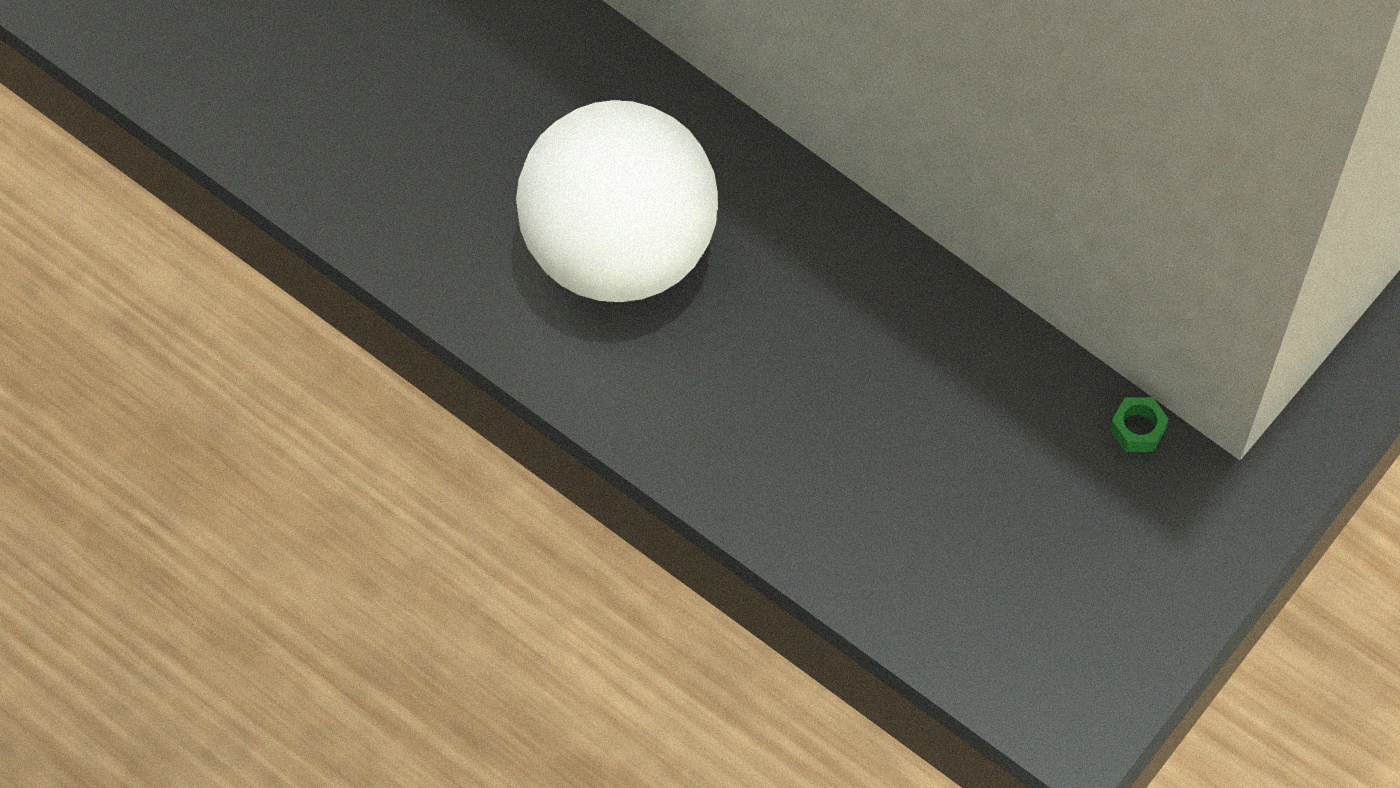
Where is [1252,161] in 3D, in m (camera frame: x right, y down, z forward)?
(0.093, -0.039, 0.541)

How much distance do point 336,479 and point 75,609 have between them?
0.415 feet

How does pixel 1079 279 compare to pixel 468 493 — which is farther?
pixel 468 493

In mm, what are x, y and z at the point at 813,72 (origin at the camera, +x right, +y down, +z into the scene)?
(22, -63, 633)

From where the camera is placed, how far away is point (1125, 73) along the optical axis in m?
0.55

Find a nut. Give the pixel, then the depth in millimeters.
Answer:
(1142,409), 633 millimeters

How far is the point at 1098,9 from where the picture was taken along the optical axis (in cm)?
53.8

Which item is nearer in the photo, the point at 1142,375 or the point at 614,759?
the point at 1142,375

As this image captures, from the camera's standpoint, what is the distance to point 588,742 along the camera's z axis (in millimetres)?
1367

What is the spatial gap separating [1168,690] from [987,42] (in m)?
0.13

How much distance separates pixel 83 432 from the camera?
1.43 metres

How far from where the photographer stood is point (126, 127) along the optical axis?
26.26 inches

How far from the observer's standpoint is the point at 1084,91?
0.56 m

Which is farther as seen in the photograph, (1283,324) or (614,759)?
(614,759)

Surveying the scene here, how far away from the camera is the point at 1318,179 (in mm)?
531

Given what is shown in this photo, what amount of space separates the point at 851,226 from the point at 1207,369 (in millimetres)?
84

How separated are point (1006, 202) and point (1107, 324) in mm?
33

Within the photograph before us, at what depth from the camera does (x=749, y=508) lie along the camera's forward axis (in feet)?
2.06
